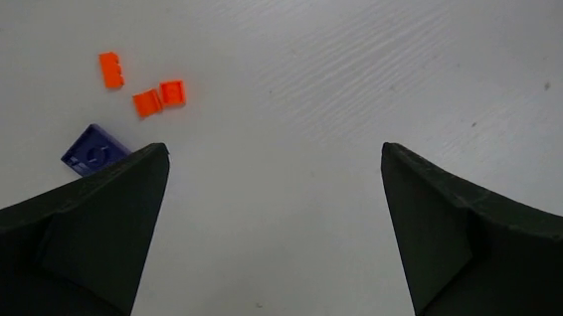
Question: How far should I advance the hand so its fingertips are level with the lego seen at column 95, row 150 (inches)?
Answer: Approximately 2.5 in.

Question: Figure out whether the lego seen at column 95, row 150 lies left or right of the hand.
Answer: Left.

